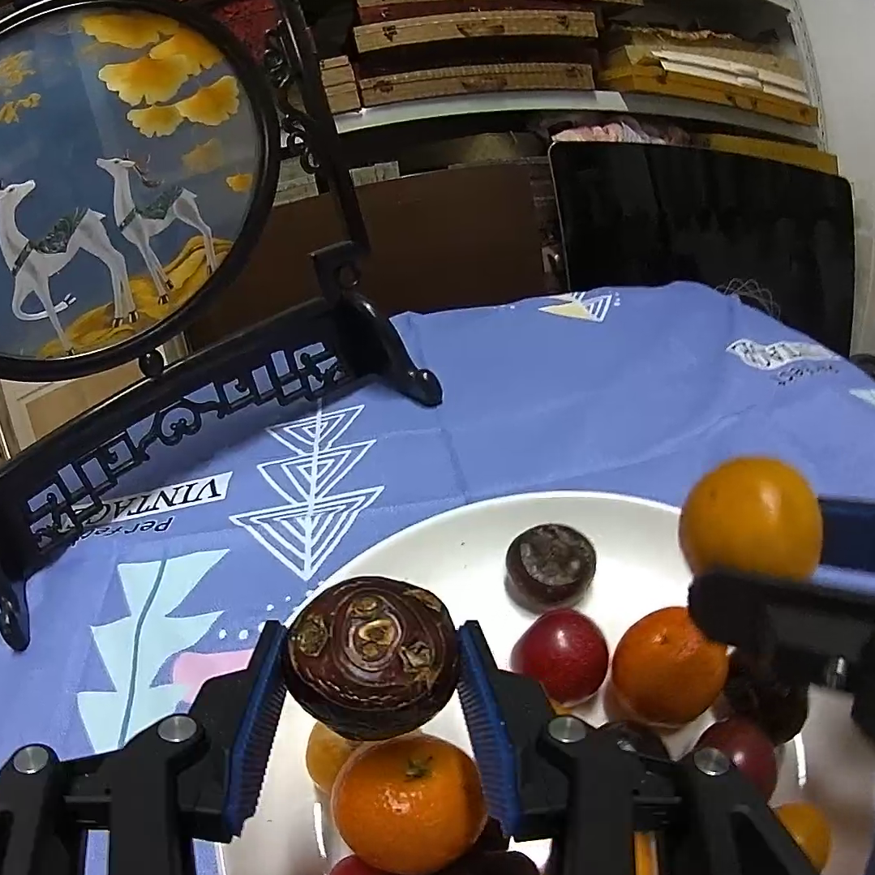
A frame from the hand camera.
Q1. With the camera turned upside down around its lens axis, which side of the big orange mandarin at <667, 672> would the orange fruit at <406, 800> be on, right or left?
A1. right

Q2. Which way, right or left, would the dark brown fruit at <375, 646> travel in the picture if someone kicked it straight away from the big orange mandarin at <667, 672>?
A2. left

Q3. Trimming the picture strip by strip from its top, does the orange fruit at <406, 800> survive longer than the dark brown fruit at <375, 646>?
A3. yes

